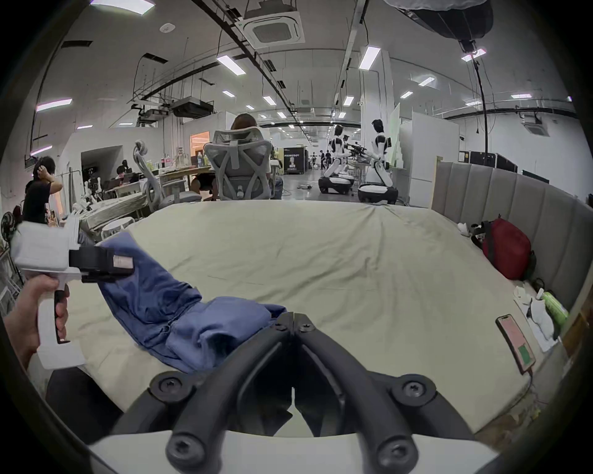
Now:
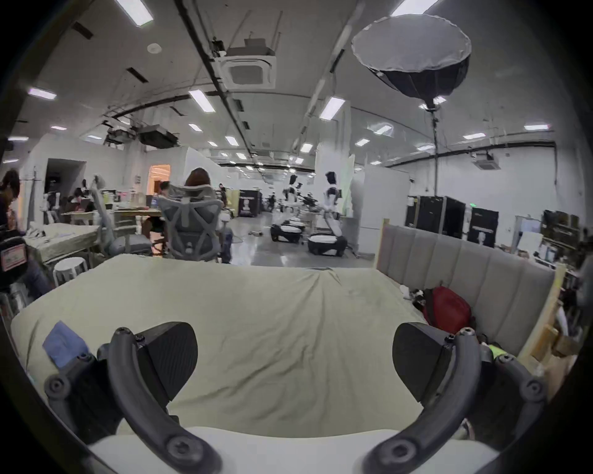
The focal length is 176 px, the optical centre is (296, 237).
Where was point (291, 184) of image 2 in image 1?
[337, 135]
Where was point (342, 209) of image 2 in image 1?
[392, 159]
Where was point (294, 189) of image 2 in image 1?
[341, 140]
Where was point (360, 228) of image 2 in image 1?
[411, 179]
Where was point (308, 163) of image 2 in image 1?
[352, 118]
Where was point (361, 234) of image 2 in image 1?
[412, 186]
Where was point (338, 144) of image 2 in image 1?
[381, 95]
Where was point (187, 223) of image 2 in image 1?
[238, 165]
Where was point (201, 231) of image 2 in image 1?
[252, 174]
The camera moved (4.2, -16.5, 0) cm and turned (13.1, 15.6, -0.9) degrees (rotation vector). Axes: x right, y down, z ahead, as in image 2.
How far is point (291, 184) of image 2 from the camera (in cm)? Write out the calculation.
In image 1: (337, 135)
Lens distortion: too large to triangulate
Depth ≈ 382.0 cm
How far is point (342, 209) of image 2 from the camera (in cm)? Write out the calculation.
In image 1: (392, 159)
Lens distortion: too large to triangulate
Depth ≈ 350.3 cm
